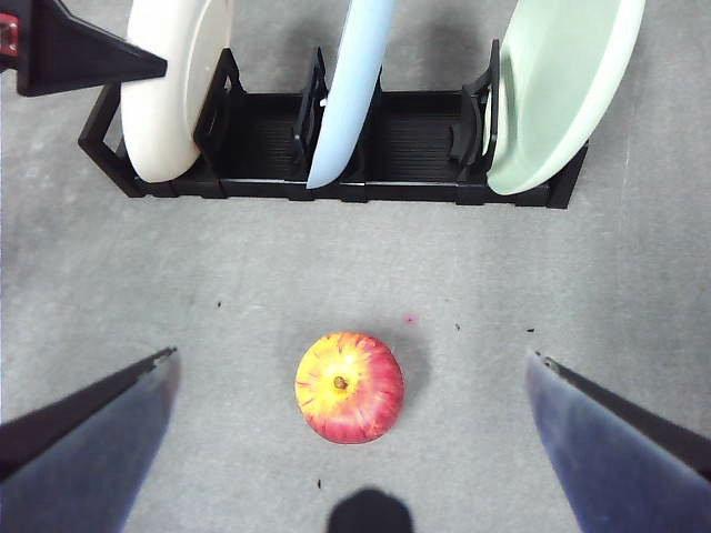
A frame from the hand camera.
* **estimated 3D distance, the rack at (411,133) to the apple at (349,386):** 255mm.
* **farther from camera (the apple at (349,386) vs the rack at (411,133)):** The rack.
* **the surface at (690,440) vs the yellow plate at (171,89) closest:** The surface at (690,440).
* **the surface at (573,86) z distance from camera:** 310mm.
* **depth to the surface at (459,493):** 331mm.
